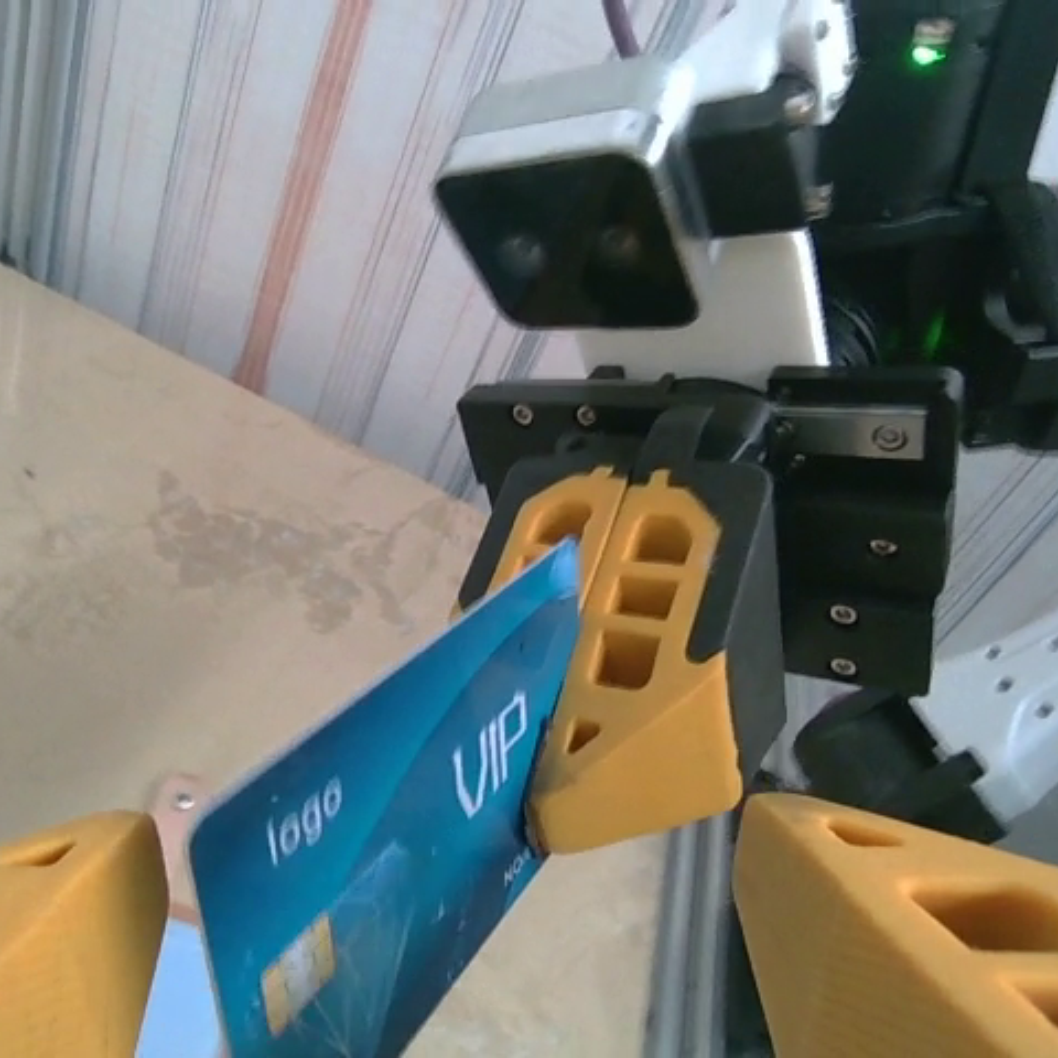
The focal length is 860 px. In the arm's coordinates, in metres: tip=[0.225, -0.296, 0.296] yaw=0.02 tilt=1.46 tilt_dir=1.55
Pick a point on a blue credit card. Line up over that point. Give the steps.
Blue credit card: at (362, 865)
Spot straight below the gripper: (391, 920)
Offset right in the image ≈ -0.006 m
Offset up in the image ≈ 0.001 m
Image right, in the arm's axes = (cos(yaw), sin(yaw)) = (cos(0.02), sin(0.02)) = (1.000, 0.020)
Image up, in the arm's axes = (-sin(yaw), cos(yaw)) = (-0.020, 1.000)
Move = offset right × image right + offset up × image up = -0.006 × (1.000, 0.020) + 0.001 × (-0.020, 1.000) = (-0.006, 0.001) m
New position = tip + move = (0.225, -0.296) + (-0.006, 0.001) = (0.219, -0.295) m
Length of the move = √((-0.006)² + 0.001²) = 0.006 m
Lined up before the move (within 0.02 m)? 0.006 < 0.02, so yes
